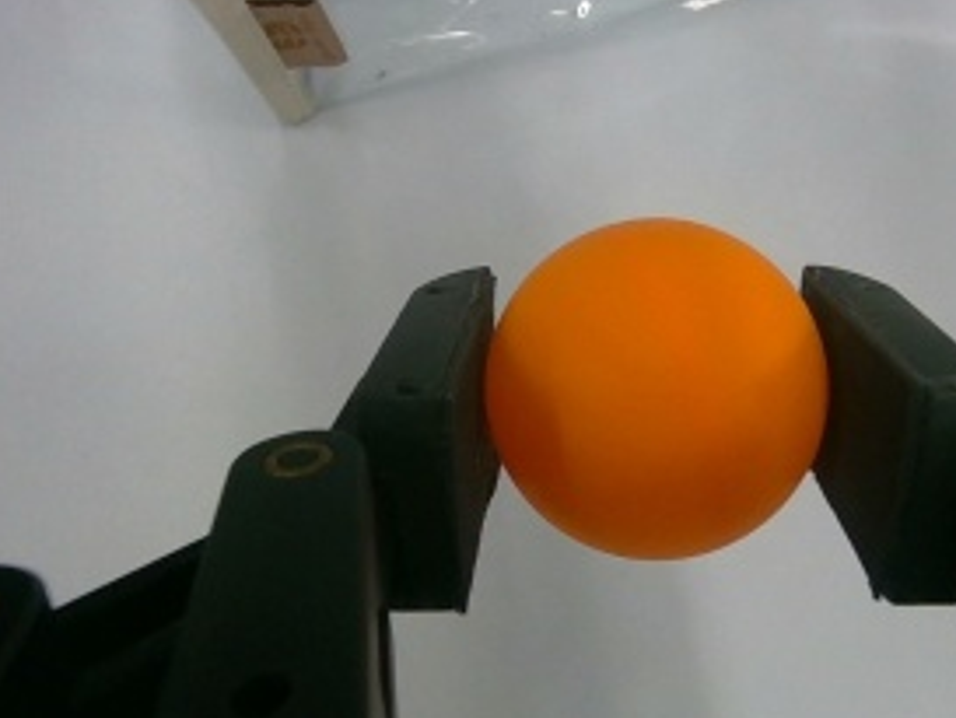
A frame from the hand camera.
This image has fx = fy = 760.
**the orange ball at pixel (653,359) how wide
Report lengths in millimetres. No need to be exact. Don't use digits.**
forty-two millimetres

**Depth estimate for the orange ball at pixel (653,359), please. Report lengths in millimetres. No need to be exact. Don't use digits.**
eighty-eight millimetres

